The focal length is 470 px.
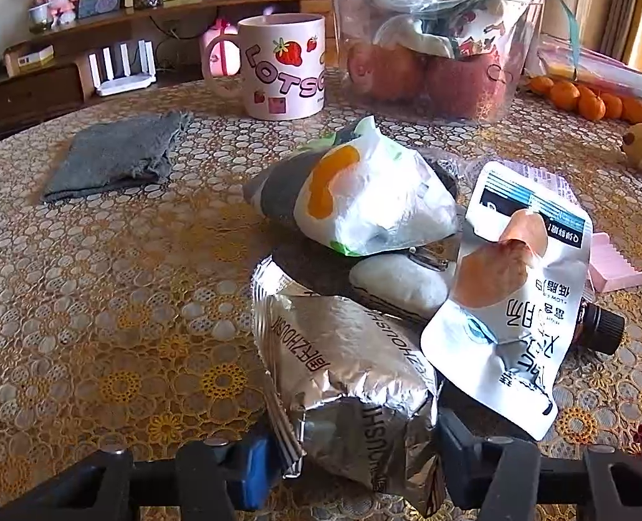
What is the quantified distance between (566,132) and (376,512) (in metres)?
0.433

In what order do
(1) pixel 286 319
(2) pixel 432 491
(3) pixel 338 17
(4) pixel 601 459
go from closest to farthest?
(4) pixel 601 459 < (2) pixel 432 491 < (1) pixel 286 319 < (3) pixel 338 17

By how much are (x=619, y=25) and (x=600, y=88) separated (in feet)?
4.079

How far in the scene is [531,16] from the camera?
0.392 meters

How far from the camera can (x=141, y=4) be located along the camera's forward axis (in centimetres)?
147.5

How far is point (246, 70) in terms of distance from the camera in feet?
1.330

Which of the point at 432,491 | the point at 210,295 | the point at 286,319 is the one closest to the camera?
the point at 432,491

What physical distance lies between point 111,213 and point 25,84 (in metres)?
1.701

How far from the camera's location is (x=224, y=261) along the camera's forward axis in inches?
10.22

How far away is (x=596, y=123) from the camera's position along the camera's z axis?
0.465m

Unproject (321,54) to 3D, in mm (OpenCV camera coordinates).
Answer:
(-2, -193, 406)

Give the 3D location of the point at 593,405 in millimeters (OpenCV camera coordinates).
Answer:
(120, 62, 173)

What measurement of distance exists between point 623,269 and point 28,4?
7.524 feet

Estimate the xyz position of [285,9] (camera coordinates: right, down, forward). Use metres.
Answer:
(-0.139, -0.903, 1.497)

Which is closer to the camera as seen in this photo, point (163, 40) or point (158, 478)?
point (158, 478)

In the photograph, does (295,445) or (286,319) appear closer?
(295,445)

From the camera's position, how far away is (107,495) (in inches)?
2.80

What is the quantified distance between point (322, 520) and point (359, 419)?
52 millimetres

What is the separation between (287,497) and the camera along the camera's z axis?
0.492 feet

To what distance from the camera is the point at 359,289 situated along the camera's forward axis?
211 mm

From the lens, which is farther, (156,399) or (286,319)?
(156,399)

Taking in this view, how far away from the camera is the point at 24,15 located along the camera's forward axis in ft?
5.136

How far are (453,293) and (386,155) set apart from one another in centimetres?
7.3
